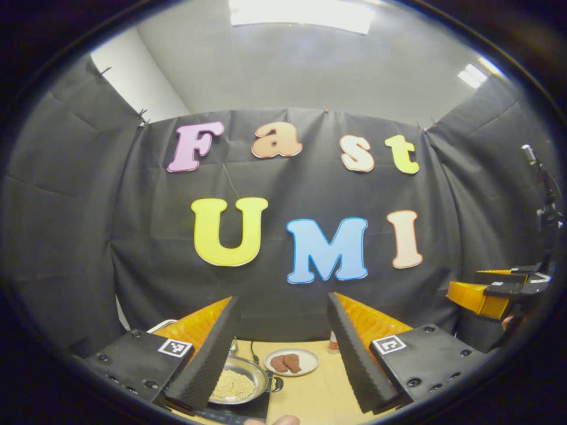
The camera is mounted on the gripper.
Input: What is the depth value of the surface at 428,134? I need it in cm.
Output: Roughly 71.3 centimetres
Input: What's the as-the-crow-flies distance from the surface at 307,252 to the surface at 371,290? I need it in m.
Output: Roughly 0.365 metres
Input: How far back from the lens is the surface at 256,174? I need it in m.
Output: Roughly 0.835 metres
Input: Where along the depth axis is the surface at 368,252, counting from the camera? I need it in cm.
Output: Roughly 72.7 centimetres
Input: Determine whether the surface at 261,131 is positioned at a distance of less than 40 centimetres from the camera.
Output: No
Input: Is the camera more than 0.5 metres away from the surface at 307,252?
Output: Yes
